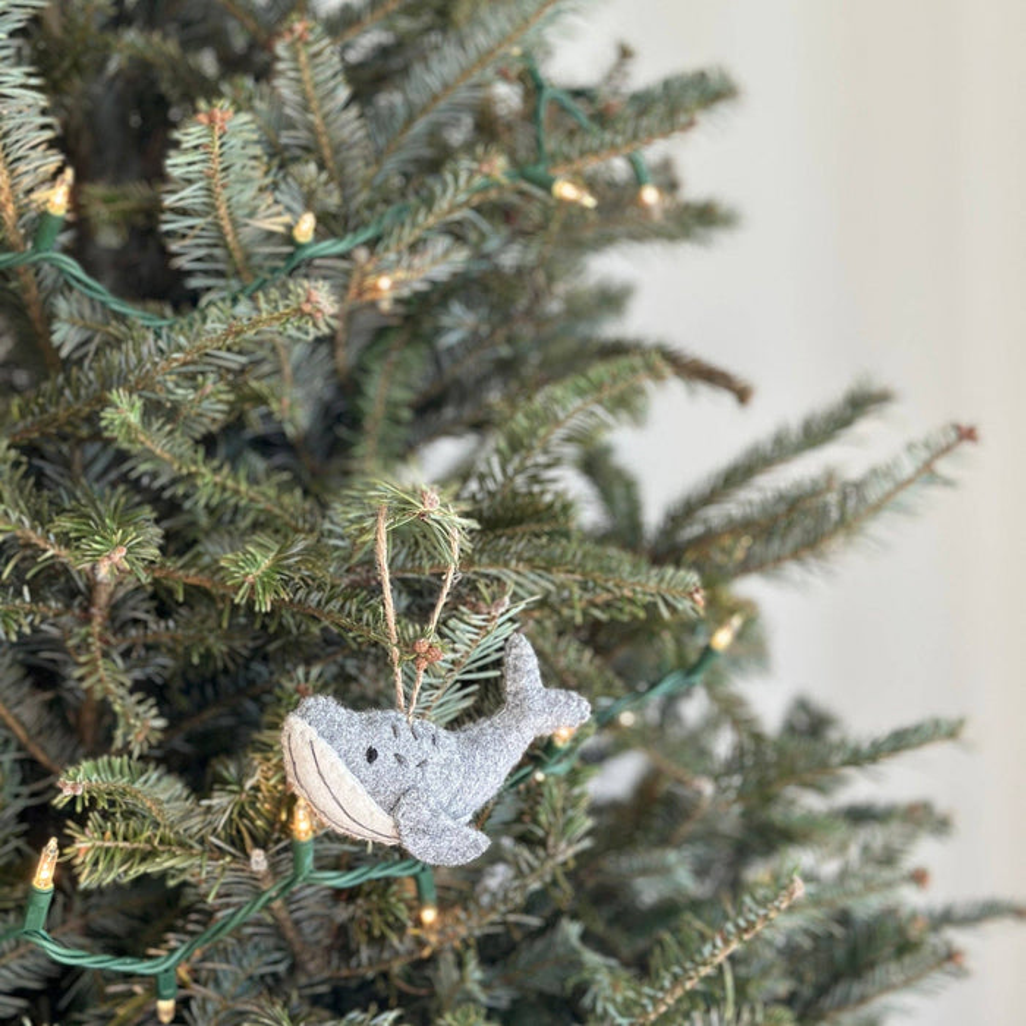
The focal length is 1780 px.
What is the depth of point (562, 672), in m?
0.719
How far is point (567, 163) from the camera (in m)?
0.749
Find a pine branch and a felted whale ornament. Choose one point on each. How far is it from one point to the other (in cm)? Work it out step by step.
Pine branch: at (172, 355), depth ≈ 64.4 cm
Felted whale ornament: at (419, 764), depth ≈ 59.3 cm
Offset across the image ≈ 16.8 cm
Depth offset = 64.4 - 59.3 = 5.1 cm
Distance = √(offset across the image² + depth offset²) = √(16.8² + 5.1²) = 17.6 cm
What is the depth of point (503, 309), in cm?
84.7
